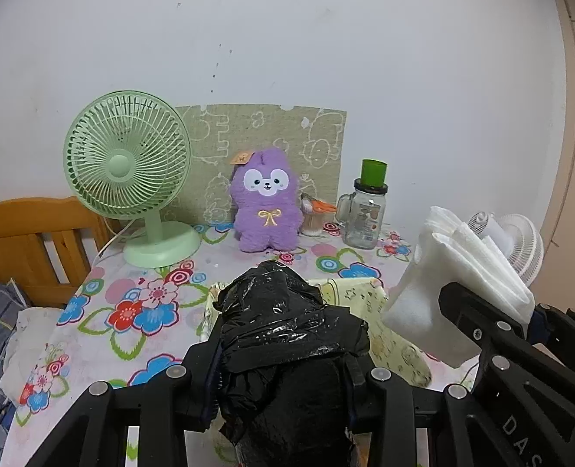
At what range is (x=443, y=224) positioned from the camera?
0.120 metres

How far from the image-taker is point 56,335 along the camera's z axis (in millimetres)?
273

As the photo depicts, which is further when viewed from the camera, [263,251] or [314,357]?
[263,251]

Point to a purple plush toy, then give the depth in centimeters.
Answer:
(267, 206), 50.9 centimeters

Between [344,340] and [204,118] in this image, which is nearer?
[344,340]

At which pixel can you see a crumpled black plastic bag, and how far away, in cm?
[291, 353], 8.3 cm

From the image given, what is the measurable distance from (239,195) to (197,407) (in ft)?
1.590

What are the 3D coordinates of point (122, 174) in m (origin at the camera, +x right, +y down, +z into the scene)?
(-0.238, -0.091, 0.330)

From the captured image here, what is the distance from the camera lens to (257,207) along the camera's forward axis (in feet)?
1.671

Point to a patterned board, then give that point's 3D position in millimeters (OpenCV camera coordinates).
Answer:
(299, 141), at (29, -210, 583)

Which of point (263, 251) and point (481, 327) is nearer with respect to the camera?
point (481, 327)

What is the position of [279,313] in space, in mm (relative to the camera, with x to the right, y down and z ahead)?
(-3, 30, 96)

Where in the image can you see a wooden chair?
(26,241)

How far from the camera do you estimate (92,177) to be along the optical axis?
1.064ft

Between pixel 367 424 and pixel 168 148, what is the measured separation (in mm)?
399

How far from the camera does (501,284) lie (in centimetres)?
9.1

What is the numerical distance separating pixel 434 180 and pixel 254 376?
30.20 inches

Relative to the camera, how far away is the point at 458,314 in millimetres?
105

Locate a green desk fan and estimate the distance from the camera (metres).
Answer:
(130, 176), 0.338 metres

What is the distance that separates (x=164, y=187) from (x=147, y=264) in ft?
0.551

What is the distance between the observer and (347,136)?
0.592 metres

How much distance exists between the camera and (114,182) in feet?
1.090

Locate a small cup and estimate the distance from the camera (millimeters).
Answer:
[315,219], 585 millimeters
